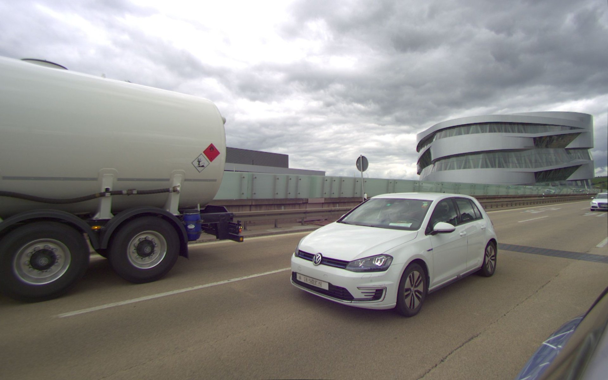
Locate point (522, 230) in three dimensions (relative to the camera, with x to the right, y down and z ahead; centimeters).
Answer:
(803, 154, 1137)

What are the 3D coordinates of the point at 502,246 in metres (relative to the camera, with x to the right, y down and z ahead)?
(5.19, 1.49, 8.03)

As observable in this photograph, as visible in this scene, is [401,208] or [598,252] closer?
[401,208]

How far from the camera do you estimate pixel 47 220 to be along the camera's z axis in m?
5.38

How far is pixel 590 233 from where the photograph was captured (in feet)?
35.4

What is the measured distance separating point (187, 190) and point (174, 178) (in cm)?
32

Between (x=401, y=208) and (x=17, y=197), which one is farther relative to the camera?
(x=401, y=208)

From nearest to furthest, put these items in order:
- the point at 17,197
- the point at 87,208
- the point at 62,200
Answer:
the point at 17,197 < the point at 62,200 < the point at 87,208

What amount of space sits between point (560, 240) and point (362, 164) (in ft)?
26.4

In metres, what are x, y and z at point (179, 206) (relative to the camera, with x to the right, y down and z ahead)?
(-2.38, 0.38, 6.19)

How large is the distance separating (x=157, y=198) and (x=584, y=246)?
33.8 feet

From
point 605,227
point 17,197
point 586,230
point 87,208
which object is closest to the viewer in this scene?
point 17,197

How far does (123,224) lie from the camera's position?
16.0ft

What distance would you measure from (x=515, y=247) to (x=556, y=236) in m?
3.41

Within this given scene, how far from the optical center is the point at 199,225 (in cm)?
580

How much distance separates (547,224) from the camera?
522 inches

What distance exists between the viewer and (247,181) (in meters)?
12.1

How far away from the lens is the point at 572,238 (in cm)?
956

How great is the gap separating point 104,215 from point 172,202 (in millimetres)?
1262

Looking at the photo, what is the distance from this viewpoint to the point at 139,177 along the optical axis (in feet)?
17.1

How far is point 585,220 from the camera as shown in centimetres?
1549

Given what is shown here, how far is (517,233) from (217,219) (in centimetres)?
988
